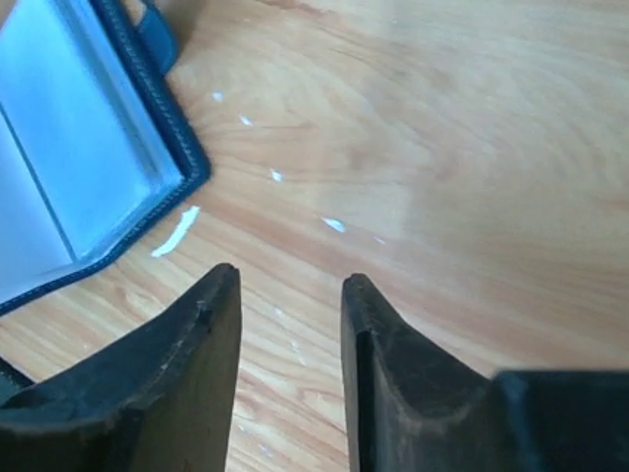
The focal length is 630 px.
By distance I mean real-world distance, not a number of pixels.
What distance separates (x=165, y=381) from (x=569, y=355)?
0.118 m

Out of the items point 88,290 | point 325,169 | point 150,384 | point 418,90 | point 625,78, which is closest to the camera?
point 150,384

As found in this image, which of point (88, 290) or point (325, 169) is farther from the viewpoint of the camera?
point (88, 290)

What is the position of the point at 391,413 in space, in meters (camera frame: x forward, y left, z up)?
(0.068, -0.008, -0.019)

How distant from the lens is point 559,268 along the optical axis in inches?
6.40

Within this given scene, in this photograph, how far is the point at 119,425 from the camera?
0.226 feet

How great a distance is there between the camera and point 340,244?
198mm

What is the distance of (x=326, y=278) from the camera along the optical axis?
20.4 centimetres

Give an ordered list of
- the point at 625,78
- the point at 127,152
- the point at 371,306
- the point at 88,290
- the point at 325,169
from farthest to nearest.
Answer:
the point at 88,290
the point at 127,152
the point at 325,169
the point at 625,78
the point at 371,306

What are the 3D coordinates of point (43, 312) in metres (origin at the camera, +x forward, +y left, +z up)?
(0.300, 0.129, -0.036)

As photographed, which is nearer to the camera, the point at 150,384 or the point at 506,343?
the point at 150,384

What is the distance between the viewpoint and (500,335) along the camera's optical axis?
17.6cm

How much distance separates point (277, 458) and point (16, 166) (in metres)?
0.156

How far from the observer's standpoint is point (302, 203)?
0.666ft

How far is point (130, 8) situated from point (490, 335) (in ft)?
0.554

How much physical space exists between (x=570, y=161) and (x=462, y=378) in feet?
0.305

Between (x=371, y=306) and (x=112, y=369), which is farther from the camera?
(x=371, y=306)

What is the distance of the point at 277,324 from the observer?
8.67 inches

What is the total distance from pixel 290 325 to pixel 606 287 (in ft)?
0.335

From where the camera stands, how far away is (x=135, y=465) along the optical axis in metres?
0.075

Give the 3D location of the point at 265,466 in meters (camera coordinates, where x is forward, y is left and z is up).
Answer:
(0.238, 0.018, -0.085)

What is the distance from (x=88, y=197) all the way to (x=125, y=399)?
180 mm

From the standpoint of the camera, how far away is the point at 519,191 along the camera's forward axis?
0.537ft
